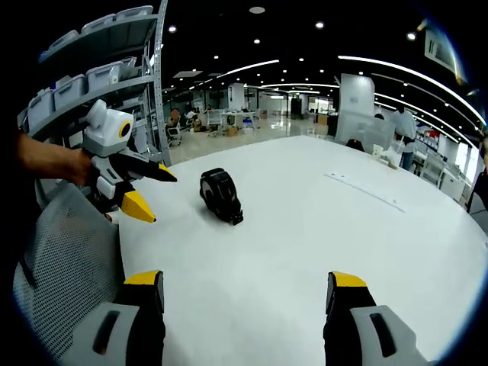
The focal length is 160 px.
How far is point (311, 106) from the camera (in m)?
4.89
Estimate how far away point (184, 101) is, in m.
4.77
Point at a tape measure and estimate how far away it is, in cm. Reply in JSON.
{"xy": [219, 194], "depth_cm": 28.1}
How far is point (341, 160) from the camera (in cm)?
62.7
